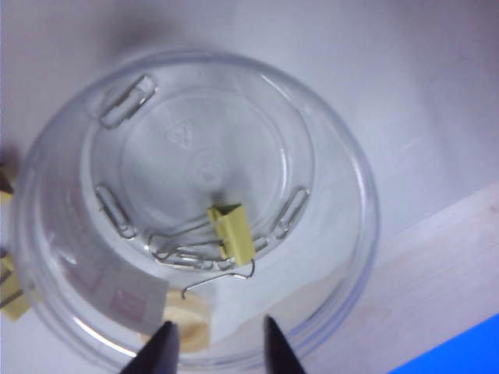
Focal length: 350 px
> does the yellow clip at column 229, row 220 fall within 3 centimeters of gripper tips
no
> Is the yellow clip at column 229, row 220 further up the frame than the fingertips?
yes
